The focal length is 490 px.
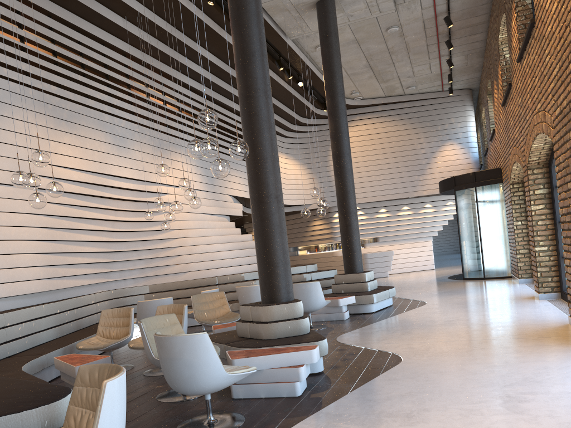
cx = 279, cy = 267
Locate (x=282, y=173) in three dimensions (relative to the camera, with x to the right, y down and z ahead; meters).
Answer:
(0.11, -3.18, 16.72)

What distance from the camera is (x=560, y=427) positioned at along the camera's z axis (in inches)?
118

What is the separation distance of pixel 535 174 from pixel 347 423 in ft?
21.5

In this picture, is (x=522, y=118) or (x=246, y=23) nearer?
(x=246, y=23)

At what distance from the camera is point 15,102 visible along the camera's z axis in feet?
21.6

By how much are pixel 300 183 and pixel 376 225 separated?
3.25 m

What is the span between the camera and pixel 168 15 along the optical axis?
8.92 m

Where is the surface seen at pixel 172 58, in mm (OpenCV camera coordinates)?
(-2181, -4219, 9948)

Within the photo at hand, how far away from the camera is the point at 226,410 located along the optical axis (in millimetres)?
4107

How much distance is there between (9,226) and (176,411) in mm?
3862

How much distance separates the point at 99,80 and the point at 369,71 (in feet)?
27.4

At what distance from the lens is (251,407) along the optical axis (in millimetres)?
4106

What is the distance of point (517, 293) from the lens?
9.24 m

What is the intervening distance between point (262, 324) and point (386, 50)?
10101mm

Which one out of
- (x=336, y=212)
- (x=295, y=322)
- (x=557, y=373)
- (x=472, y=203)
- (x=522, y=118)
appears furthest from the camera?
(x=336, y=212)

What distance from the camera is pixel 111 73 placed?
341 inches

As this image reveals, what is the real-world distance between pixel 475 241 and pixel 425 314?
5.65 metres

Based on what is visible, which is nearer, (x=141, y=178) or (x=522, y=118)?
(x=522, y=118)

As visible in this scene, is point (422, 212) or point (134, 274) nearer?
point (134, 274)

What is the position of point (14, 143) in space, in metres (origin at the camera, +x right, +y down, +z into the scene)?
(-3.51, -1.64, 6.51)

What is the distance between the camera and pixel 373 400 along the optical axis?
12.8 ft

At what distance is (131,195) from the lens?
8977 millimetres

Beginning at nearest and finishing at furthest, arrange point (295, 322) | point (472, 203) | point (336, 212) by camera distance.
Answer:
point (295, 322) → point (472, 203) → point (336, 212)
